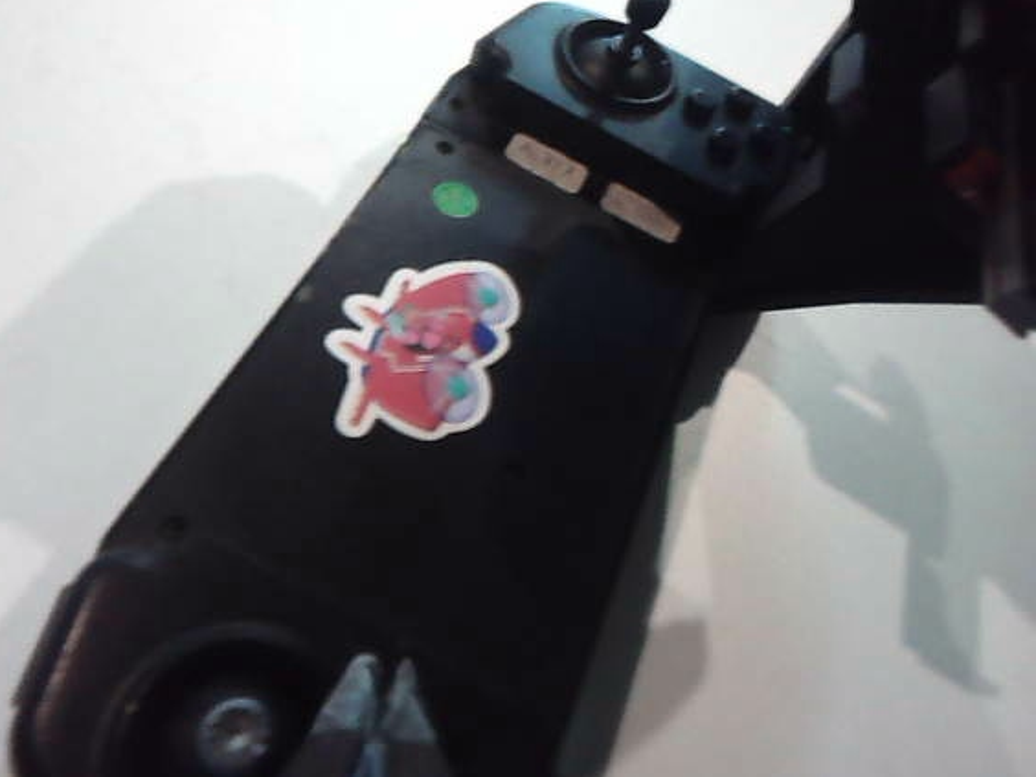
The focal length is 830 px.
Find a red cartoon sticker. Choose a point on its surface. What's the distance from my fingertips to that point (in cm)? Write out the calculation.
Where the fingertips would meet: pixel (382, 698), depth ≈ 9.5 cm
Red cartoon sticker: pixel (423, 353), depth ≈ 16.1 cm
Forward = object depth - fingertip depth = 16.1 - 9.5 = 6.6 cm
Right of the fingertips ≈ 0.1 cm
Down from the fingertips ≈ -4.0 cm
Straight-line distance = sqrt(forward^2 + right^2 + down^2) = sqrt(6.6^2 + 0.1^2 + (-4.0)^2) = 7.7 cm
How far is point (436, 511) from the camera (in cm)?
14.5
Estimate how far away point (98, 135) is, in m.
0.19
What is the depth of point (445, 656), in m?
0.13
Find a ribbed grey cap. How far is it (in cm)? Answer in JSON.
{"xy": [647, 2], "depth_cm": 18.6}
